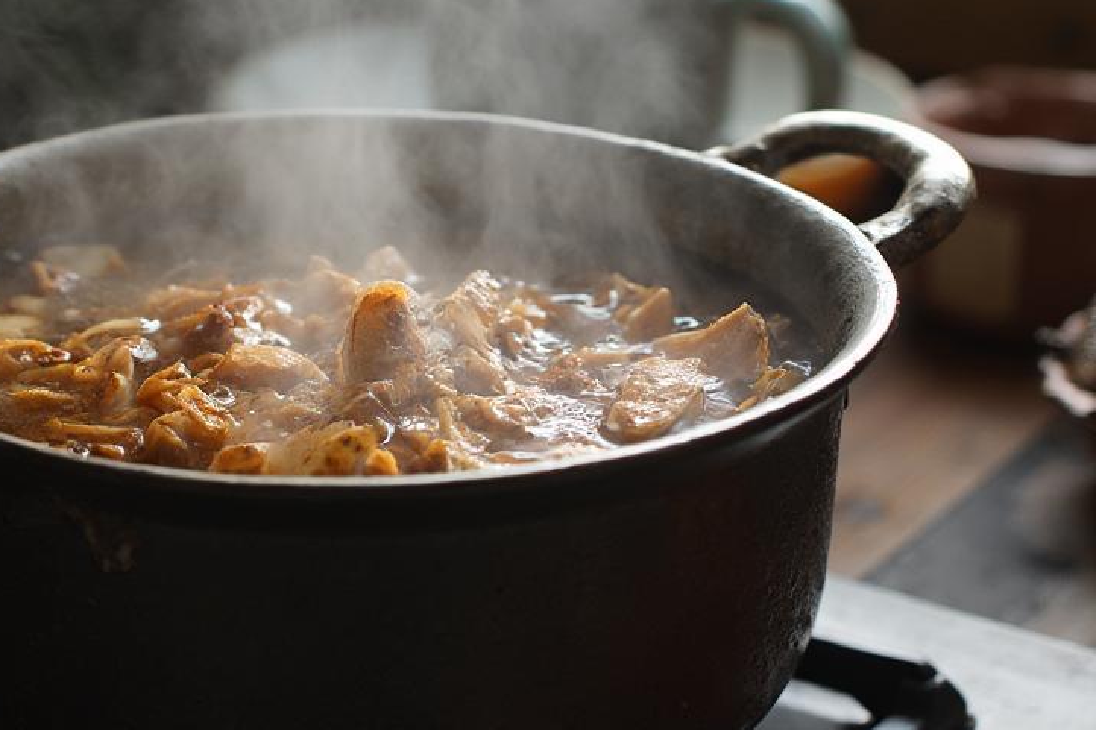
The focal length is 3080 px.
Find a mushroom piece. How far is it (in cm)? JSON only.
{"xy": [381, 334], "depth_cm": 68.7}
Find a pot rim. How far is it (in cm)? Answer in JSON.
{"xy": [365, 484], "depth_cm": 58.9}
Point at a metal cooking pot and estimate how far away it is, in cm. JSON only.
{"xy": [343, 578], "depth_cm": 60.4}
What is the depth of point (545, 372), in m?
0.715
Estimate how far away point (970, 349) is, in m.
1.026
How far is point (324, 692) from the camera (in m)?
0.615
